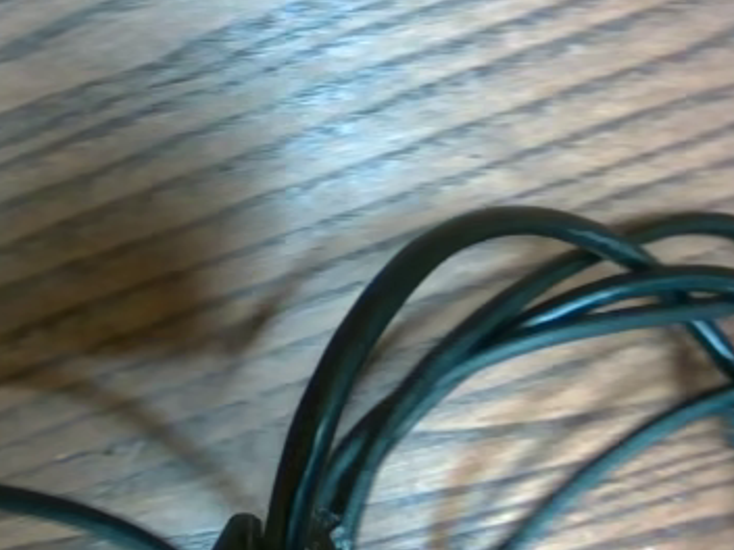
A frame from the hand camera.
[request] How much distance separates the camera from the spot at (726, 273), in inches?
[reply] about 5.5 in
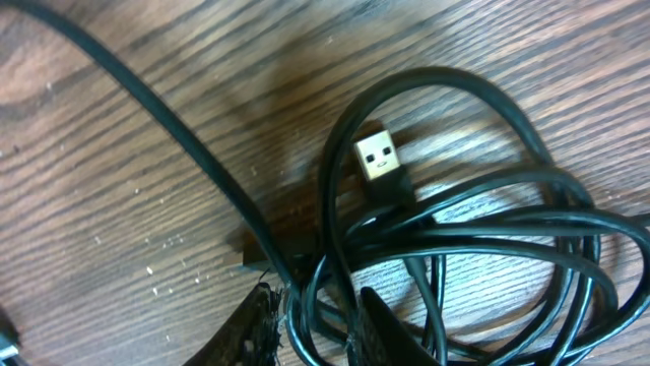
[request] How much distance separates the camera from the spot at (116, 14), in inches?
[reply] about 3.8 in
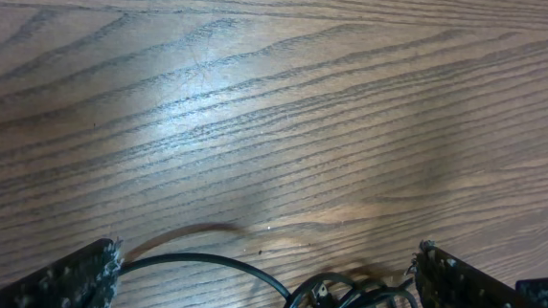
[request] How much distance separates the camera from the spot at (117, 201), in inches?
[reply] about 6.1 in
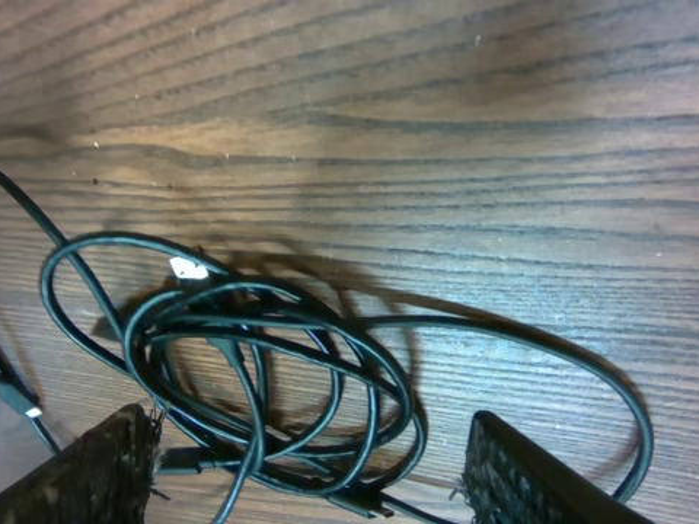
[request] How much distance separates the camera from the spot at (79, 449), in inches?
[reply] about 2.8 in
